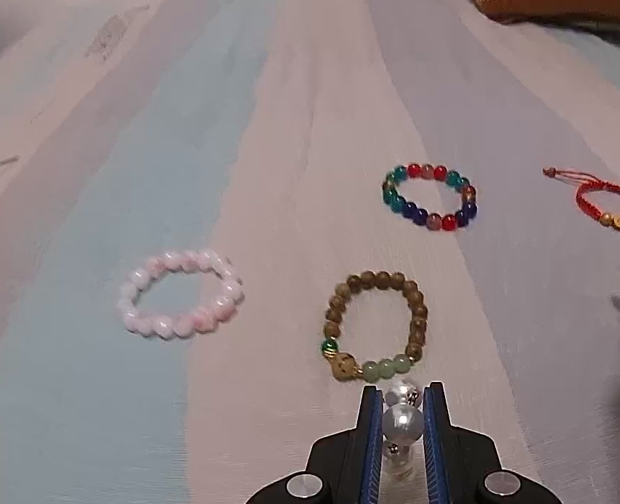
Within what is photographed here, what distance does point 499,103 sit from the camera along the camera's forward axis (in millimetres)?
392

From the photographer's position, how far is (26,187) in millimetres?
412

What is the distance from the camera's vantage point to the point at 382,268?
0.243m

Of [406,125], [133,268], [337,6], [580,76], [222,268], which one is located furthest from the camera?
[337,6]

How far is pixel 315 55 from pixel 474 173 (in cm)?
33.4

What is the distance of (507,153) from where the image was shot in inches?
12.55

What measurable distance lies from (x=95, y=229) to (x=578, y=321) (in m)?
0.333

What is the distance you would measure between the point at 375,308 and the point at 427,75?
0.343m

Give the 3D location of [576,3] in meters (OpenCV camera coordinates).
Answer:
(0.406, -0.428, 0.556)

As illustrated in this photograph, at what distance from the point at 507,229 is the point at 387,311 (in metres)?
0.099

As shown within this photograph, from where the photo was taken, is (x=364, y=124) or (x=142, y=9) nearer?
(x=364, y=124)

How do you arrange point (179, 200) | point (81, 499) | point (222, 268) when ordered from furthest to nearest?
1. point (179, 200)
2. point (222, 268)
3. point (81, 499)

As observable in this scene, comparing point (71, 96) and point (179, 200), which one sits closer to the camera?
point (179, 200)

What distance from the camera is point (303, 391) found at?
0.195 meters

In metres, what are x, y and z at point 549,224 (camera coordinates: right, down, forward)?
(0.149, -0.020, 0.253)

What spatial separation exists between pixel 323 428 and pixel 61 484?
13.8cm

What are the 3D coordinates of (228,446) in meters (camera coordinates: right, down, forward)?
(-0.039, 0.083, 0.181)

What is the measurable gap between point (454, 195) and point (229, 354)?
0.577 ft

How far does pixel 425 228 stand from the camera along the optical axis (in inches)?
10.37

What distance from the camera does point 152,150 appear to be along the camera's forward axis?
15.92 inches

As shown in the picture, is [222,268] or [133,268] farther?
[133,268]

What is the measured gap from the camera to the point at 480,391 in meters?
0.181

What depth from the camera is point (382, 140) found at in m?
0.353
